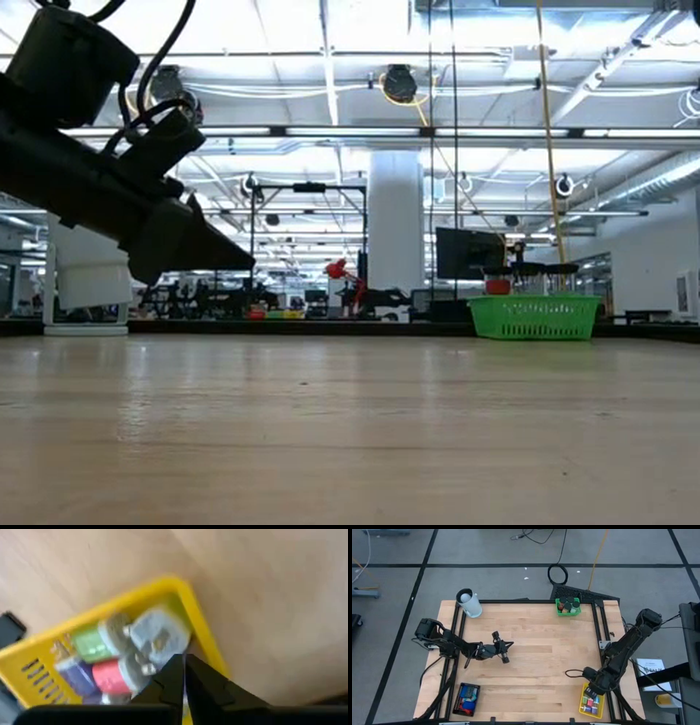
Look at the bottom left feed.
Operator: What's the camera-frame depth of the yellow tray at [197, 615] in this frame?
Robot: Approximately 3.8in
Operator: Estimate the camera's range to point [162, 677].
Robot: Approximately 3.0in
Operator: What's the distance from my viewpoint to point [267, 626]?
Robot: Approximately 5.7in
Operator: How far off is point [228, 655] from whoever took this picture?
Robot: Approximately 6.4in
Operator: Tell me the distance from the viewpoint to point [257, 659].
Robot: Approximately 6.2in
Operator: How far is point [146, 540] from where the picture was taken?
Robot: Approximately 5.4in
